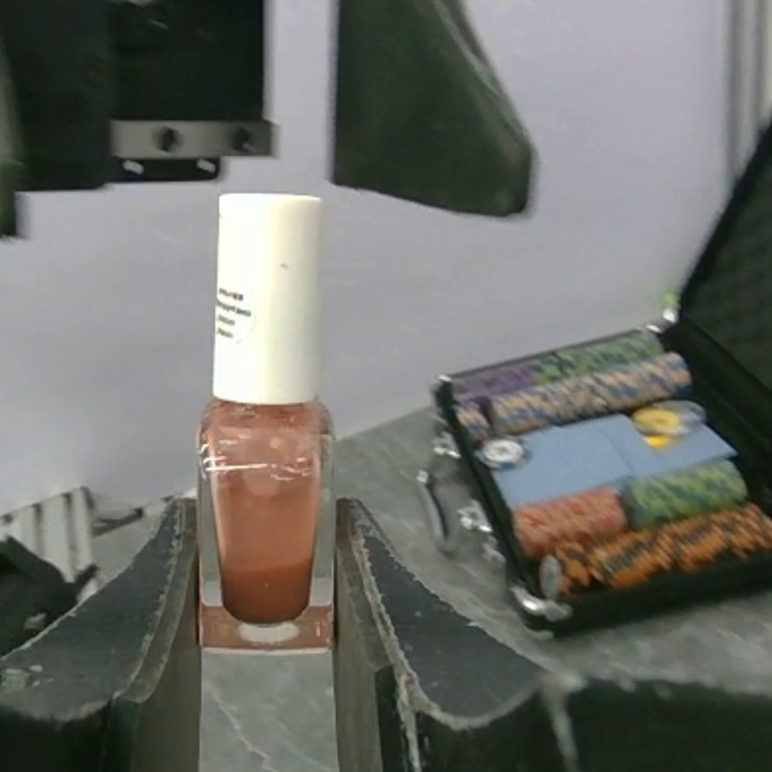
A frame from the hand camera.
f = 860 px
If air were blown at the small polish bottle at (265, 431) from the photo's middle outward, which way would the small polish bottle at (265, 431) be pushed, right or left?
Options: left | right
left
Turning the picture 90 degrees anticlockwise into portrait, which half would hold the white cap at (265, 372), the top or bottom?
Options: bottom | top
bottom
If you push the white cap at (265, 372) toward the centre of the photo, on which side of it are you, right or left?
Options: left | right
left
